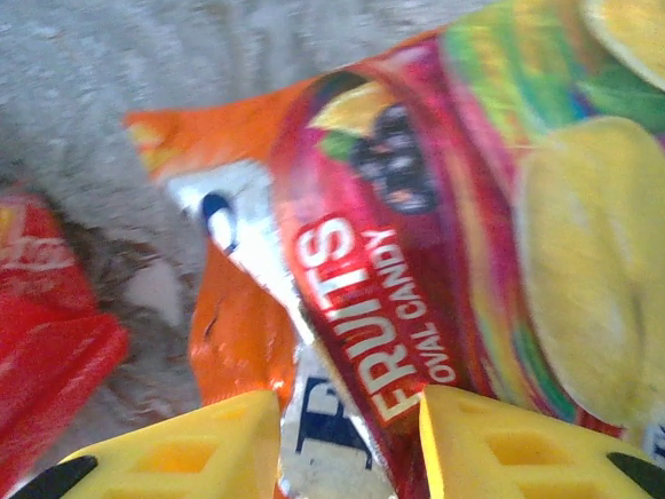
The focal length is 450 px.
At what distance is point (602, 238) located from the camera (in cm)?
7.9

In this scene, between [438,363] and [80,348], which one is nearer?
[438,363]

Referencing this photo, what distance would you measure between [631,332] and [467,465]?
0.134 feet

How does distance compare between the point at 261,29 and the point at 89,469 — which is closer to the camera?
the point at 89,469

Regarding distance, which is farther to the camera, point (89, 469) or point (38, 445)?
point (38, 445)

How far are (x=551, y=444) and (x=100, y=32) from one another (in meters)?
0.18

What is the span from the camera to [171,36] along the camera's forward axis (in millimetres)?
146

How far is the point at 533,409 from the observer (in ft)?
0.26

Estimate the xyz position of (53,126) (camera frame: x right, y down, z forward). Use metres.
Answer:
(-0.098, -0.043, 0.158)

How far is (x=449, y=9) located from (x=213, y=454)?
0.12 metres

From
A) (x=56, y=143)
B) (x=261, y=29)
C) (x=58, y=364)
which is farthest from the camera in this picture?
(x=56, y=143)

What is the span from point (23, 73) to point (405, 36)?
138mm

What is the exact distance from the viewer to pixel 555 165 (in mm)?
80

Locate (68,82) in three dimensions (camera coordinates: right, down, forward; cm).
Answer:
(-9.3, -5.8, 15.7)

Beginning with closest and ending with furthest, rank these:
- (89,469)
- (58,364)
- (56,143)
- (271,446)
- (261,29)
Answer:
(89,469) < (271,446) < (58,364) < (261,29) < (56,143)

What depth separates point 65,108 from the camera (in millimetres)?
157

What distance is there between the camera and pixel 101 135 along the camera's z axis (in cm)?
15.2

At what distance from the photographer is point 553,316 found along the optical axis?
3.10 inches

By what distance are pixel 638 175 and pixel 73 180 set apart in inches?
6.44

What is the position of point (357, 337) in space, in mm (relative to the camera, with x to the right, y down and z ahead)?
(5, 16, 85)

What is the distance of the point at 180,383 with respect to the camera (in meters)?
0.14

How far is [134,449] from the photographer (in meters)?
0.07

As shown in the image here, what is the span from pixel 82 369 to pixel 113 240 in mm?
47
